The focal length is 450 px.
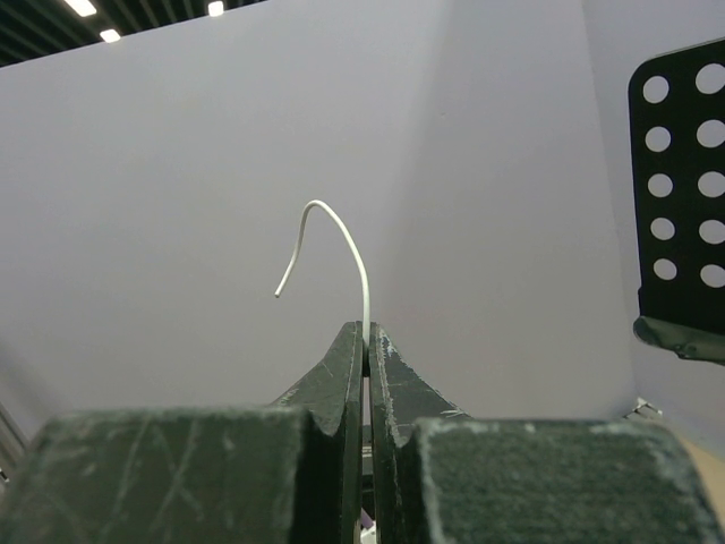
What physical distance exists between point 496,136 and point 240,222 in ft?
1.46

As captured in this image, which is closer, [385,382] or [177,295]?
[385,382]

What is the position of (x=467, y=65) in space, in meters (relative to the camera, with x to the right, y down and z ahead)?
(0.153, -0.342, 0.709)

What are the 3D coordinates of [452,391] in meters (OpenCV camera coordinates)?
(0.152, 0.212, 0.836)

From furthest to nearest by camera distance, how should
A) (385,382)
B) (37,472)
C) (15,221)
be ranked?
(15,221), (385,382), (37,472)

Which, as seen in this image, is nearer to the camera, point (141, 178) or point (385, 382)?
point (385, 382)

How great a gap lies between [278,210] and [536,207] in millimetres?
458

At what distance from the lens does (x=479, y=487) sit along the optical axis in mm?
30

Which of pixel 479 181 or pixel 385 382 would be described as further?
pixel 479 181

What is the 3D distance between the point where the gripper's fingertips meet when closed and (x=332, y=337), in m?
0.60

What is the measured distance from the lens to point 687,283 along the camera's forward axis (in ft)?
1.41

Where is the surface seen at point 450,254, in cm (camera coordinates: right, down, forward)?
(13.6, -4.2, 77.3)

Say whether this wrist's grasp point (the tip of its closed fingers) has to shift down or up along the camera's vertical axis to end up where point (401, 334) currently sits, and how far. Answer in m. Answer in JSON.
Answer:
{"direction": "down", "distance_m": 0.080}

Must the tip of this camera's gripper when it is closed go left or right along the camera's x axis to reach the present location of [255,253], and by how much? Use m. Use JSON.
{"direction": "left", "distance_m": 0.175}

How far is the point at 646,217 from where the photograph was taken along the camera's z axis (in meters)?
0.44

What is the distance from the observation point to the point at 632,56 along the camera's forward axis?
26.87 inches

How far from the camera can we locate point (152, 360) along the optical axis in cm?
66.9

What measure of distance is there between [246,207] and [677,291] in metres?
0.55

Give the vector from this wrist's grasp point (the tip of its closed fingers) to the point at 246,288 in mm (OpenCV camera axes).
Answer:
(-191, -3, 537)

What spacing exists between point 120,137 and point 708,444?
1.10 meters

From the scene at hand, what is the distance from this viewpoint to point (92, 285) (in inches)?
24.56

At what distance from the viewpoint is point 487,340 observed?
32.83 inches

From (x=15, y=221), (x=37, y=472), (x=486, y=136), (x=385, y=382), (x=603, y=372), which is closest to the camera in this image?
(x=37, y=472)

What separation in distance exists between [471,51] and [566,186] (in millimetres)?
295

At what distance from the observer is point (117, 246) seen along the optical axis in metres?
0.62

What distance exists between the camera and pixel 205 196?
2.105 feet

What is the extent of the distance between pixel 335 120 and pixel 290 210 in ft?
0.50
